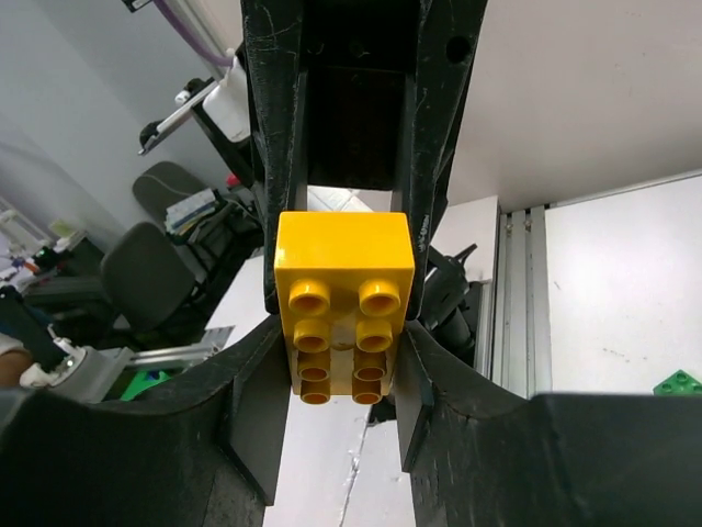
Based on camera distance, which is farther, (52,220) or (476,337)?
(52,220)

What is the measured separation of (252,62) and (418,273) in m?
0.08

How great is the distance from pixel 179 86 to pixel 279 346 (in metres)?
2.60

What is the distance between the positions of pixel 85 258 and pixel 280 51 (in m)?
2.90

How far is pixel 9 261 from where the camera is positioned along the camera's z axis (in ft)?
7.45

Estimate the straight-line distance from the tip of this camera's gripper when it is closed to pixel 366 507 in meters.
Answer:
0.39

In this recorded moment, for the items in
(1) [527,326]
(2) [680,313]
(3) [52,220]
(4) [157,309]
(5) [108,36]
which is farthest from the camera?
(3) [52,220]

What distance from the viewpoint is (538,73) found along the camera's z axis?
1.877 ft

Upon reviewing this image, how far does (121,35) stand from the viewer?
7.145 feet

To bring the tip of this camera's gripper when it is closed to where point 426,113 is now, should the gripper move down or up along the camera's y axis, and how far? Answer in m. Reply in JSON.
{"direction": "up", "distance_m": 0.063}

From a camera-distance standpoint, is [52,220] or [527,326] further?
[52,220]

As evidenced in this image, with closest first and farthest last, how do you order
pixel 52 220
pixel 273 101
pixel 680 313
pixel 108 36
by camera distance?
pixel 273 101 < pixel 680 313 < pixel 108 36 < pixel 52 220

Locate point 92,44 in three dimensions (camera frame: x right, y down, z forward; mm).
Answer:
(-1405, -1132, 2231)

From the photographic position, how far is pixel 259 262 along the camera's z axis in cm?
98.5

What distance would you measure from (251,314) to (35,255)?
6.874 feet

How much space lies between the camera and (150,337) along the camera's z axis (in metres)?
2.24

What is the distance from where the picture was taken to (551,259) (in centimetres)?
57.7

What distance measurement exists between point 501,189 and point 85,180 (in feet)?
8.36

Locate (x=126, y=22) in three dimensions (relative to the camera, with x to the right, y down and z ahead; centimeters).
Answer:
(-117.0, -118.9, 212.8)

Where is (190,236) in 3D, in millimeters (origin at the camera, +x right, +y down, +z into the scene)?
(-988, -138, 2491)

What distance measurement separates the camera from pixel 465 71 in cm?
13.1

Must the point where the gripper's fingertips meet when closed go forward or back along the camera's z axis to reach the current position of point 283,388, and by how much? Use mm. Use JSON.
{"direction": "back", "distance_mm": 26}

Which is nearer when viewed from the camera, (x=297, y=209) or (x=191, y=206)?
(x=297, y=209)

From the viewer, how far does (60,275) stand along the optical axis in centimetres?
244.7

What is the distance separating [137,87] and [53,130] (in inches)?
19.75

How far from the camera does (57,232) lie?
8.275 feet

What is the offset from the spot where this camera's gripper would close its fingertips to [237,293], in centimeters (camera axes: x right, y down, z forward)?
(-26.0, 5.3, 77.9)
